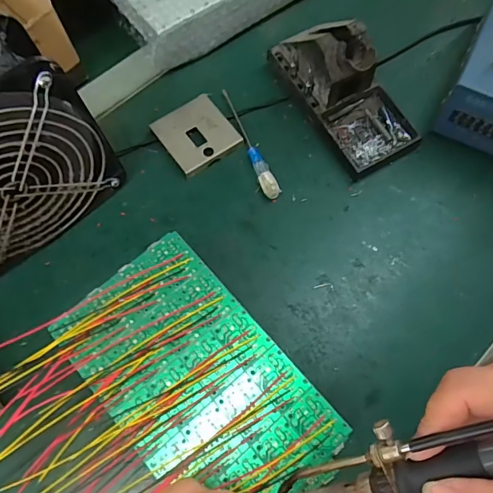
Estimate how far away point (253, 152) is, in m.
0.394
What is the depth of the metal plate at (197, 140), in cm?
40.1
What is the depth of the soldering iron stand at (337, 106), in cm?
38.8
